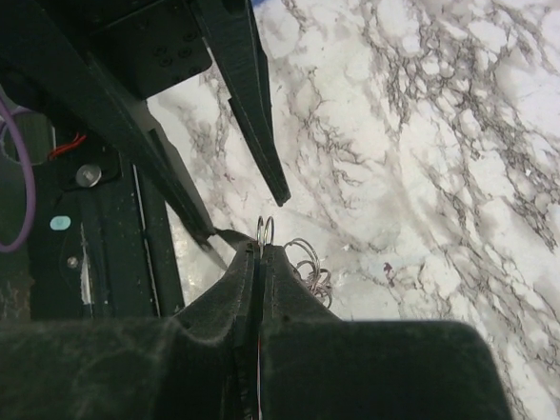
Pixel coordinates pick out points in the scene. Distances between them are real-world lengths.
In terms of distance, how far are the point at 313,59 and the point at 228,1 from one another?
38.3 cm

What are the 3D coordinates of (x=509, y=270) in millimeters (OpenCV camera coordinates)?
(232, 61, 374)

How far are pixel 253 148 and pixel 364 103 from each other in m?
0.342

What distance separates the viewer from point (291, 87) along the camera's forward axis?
0.467 m

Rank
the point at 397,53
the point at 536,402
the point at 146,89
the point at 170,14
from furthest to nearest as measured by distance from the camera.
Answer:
the point at 397,53
the point at 536,402
the point at 146,89
the point at 170,14

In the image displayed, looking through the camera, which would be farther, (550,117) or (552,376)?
(550,117)

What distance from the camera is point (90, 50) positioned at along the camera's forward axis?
0.416 feet

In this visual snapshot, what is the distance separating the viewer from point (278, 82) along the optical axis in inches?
18.53

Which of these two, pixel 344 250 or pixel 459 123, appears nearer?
pixel 344 250

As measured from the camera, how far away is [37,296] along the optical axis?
0.387 metres

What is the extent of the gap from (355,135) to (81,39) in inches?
13.83

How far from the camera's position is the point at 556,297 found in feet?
1.188

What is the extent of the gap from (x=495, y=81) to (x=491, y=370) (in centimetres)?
52.2

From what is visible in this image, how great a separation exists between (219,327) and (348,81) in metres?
0.446

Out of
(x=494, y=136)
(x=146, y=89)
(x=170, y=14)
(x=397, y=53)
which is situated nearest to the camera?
(x=170, y=14)

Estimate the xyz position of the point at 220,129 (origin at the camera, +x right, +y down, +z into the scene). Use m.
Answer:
(-0.072, -0.098, 0.451)

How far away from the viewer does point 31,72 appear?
11.7 cm

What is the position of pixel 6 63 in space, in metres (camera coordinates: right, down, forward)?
(-0.247, -0.132, 0.332)

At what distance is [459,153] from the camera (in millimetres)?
423

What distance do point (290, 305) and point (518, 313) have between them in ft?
1.198

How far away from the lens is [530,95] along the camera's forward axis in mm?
446

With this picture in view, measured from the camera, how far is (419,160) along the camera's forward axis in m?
0.422

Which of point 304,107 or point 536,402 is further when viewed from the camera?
point 304,107
